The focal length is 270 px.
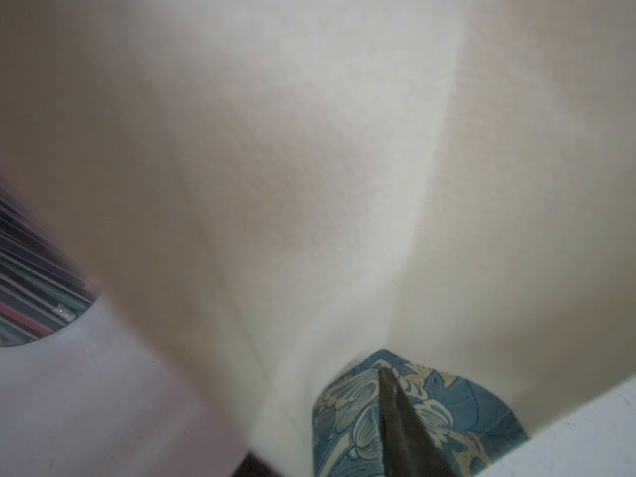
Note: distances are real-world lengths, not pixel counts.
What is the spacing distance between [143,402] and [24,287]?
118 millimetres

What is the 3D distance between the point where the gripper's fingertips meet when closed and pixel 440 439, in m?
0.071

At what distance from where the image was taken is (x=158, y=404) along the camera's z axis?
199 mm

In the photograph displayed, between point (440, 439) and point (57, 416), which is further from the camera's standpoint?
point (57, 416)

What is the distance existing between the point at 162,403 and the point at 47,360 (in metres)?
0.103

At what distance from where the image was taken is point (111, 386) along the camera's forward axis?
0.686 ft

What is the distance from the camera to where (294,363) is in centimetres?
12.6

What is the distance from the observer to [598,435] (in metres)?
0.170

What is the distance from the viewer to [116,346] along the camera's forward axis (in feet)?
0.757

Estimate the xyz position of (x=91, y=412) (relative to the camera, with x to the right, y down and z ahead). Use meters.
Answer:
(-0.153, 0.110, 0.198)

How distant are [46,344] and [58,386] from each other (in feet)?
0.143

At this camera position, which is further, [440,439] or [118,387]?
[118,387]

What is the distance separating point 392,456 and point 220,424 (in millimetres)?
164

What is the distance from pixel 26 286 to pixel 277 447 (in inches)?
9.85

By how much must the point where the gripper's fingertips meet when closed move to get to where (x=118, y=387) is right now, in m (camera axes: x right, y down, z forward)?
(-0.152, 0.052, 0.113)

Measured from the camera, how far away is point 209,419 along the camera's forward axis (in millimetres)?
191

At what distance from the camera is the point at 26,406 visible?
0.667ft

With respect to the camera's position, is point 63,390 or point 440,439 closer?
point 440,439

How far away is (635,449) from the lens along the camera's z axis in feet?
0.536

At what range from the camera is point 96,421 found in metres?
0.194

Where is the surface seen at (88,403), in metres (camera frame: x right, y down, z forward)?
(-0.158, 0.107, 0.202)

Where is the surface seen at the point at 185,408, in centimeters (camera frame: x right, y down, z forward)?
(-9.1, 11.1, 19.6)

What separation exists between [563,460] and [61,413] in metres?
0.336

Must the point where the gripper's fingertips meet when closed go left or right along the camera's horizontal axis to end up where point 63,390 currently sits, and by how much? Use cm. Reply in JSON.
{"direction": "left", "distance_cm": 18.9}
